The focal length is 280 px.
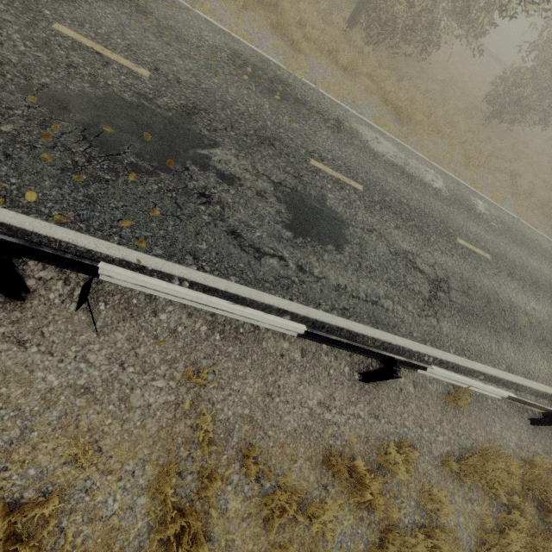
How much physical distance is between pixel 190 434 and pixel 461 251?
8116 mm

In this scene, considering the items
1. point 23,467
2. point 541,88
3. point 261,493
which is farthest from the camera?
point 541,88

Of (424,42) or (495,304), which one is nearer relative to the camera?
(495,304)

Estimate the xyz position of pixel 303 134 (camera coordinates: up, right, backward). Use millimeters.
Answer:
(3434, 658, -6680)

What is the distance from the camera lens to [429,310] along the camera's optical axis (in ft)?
20.1

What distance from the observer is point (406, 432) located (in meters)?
4.75

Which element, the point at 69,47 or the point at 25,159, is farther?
the point at 69,47

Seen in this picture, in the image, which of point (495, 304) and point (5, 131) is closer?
point (5, 131)

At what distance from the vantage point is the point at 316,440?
3.99 metres

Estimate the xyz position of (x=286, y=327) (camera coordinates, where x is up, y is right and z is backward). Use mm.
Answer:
(-685, 144, -3686)

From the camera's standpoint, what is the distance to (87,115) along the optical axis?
4.23 meters

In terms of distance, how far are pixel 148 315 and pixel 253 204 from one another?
2596 millimetres

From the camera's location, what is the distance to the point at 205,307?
346 cm

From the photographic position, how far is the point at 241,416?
368cm

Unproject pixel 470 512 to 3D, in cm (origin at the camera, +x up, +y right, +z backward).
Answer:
(-400, 328, -466)

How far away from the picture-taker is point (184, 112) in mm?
5160

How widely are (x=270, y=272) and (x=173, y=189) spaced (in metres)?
2.04

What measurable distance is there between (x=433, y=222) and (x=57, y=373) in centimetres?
868

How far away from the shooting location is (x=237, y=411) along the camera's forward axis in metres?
3.68

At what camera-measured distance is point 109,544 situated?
2670 millimetres

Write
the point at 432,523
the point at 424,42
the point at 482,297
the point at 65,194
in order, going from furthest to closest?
the point at 424,42, the point at 482,297, the point at 432,523, the point at 65,194

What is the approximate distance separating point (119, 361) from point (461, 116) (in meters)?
17.4

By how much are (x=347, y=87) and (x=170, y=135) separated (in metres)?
7.80
